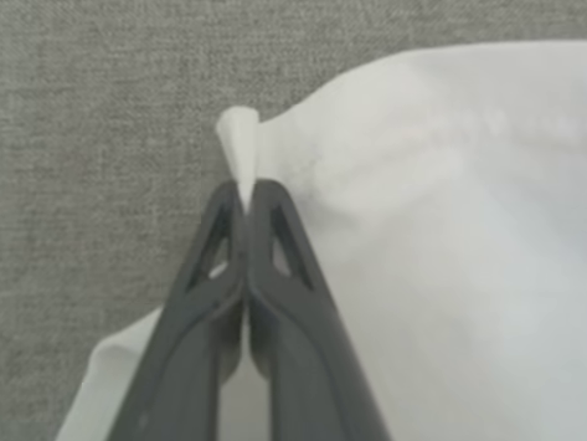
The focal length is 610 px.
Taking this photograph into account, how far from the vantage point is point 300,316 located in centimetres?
7.8

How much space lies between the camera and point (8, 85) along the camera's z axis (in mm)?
109

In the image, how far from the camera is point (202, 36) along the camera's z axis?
11.2 centimetres

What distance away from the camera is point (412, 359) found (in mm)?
106

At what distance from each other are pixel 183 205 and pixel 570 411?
71mm

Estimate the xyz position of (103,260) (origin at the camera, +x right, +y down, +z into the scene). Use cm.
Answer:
(-3.3, 0.7, 10.2)

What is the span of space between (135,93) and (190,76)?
0.011 meters

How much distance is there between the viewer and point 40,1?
0.373 ft

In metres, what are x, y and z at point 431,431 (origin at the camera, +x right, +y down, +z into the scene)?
(0.021, 0.033, 0.103)

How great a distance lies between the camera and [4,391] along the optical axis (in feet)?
0.319

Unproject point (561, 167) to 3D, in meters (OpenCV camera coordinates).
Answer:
(0.049, -0.010, 0.116)

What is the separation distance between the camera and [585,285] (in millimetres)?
110

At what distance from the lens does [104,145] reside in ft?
0.350

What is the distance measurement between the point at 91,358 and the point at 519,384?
6.9 centimetres

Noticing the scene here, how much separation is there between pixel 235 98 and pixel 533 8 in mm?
61

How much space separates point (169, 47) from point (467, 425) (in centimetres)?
8.3

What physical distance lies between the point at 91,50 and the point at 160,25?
0.014 metres

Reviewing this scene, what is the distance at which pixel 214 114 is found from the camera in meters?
0.108
